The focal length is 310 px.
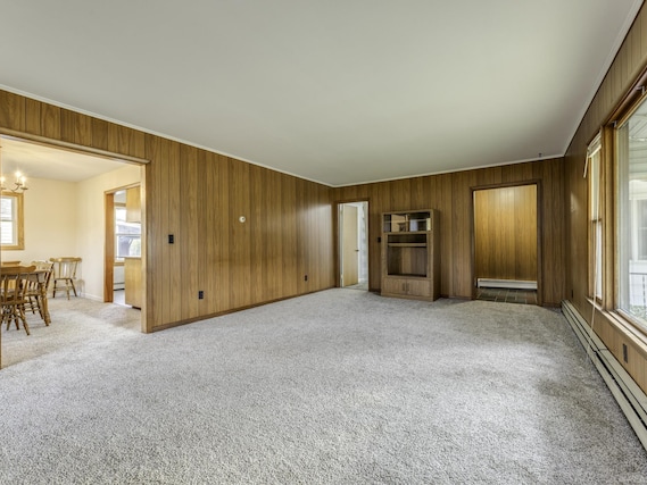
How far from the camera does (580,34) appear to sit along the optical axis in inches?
80.3

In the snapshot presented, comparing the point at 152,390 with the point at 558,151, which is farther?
the point at 558,151

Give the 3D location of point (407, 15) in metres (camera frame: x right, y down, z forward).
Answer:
(0.49, -1.34, 1.83)

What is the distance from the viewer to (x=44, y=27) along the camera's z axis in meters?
1.88

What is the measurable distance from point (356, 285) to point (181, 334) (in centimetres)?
456

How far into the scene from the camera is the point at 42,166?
17.4 feet

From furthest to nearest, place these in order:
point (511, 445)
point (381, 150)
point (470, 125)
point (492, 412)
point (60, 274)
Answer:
point (60, 274) > point (381, 150) > point (470, 125) > point (492, 412) > point (511, 445)

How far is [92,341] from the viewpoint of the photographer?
332 cm

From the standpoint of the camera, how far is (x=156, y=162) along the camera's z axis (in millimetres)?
3719

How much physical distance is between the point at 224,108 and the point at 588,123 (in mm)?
3637

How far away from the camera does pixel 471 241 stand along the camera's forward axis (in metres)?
5.53

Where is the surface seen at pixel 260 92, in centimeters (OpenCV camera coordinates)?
(-56, -133, 273)

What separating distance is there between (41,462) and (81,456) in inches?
6.5

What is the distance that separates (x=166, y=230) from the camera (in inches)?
150

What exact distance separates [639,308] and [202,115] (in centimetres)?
408

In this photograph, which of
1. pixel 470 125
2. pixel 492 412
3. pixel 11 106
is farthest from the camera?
pixel 470 125

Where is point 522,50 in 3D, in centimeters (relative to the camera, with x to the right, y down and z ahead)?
(139, -135, 219)

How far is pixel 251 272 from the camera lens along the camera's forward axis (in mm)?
5007

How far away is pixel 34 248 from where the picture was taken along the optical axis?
6.17 metres

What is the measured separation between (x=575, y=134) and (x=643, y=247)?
7.37 feet

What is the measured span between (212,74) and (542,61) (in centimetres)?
253

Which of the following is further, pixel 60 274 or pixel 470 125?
pixel 60 274

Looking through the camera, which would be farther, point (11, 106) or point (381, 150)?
point (381, 150)
